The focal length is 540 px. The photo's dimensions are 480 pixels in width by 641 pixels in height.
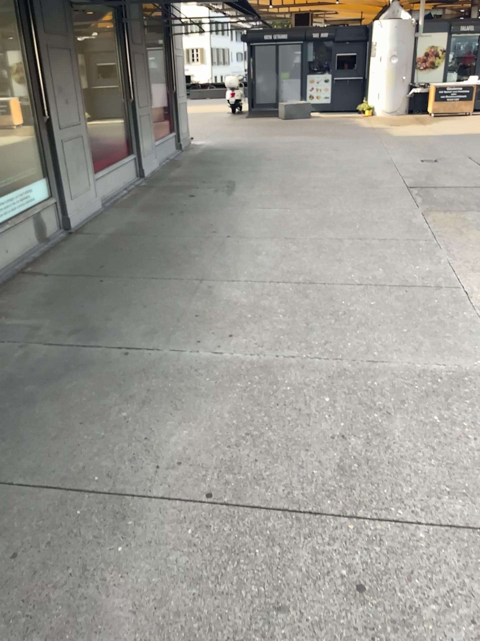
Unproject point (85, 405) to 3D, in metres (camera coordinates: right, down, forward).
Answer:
(-0.73, 0.44, 2.55)

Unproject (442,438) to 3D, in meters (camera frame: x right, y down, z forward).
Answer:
(0.85, 0.52, 2.25)

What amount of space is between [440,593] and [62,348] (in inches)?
90.0

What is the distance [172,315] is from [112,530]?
5.80 feet

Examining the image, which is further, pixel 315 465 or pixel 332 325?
pixel 332 325

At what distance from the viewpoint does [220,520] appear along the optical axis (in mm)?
1871

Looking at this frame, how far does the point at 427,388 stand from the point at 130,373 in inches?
59.2

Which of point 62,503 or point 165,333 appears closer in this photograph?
point 62,503

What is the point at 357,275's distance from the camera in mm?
4020

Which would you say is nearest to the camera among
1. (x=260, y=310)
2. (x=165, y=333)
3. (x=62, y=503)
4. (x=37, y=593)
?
(x=37, y=593)

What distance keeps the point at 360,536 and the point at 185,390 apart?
1145mm

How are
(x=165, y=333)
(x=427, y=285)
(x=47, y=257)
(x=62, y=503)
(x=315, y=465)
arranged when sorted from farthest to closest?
(x=47, y=257)
(x=427, y=285)
(x=165, y=333)
(x=315, y=465)
(x=62, y=503)

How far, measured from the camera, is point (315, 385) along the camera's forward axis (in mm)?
2662

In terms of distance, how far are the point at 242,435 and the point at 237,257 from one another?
7.68 feet

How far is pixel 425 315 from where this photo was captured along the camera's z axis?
3369 millimetres

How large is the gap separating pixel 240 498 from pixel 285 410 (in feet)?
1.94

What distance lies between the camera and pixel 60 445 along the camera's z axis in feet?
7.47

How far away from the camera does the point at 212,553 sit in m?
1.75

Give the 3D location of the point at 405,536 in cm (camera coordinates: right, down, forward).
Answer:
(56, 74, 180)

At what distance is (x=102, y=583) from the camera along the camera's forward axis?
65.3 inches

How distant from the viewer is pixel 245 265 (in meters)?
4.27

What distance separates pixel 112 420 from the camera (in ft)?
8.00
